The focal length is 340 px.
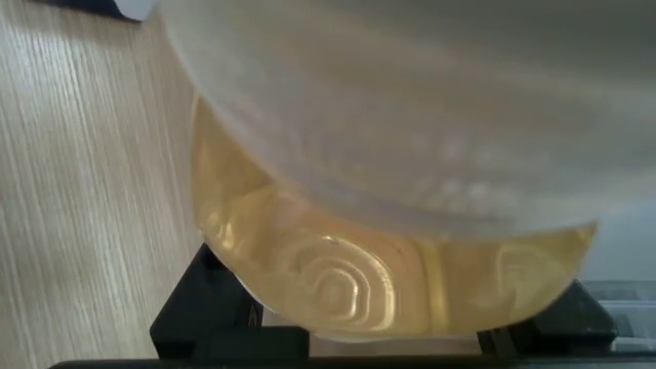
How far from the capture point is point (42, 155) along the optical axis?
0.816 feet

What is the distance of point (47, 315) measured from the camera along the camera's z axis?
233mm

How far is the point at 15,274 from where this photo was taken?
0.225 m

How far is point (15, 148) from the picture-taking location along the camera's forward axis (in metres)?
0.238

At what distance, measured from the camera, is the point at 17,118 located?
24.2 centimetres

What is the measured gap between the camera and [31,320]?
0.226 m

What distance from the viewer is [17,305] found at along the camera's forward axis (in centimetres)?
22.3
